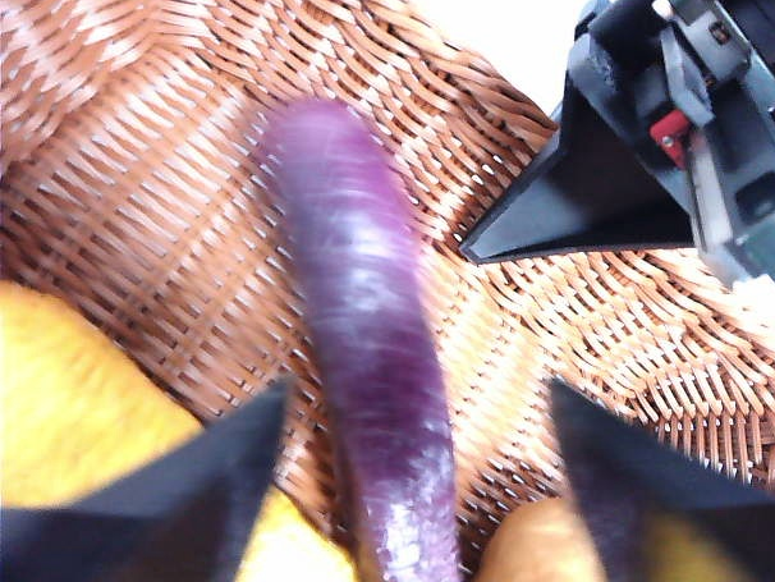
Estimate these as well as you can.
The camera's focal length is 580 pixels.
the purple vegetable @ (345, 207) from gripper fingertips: 6.0cm
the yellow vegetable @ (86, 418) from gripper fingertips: 6.9cm
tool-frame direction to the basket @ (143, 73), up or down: up
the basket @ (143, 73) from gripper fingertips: 13.2cm
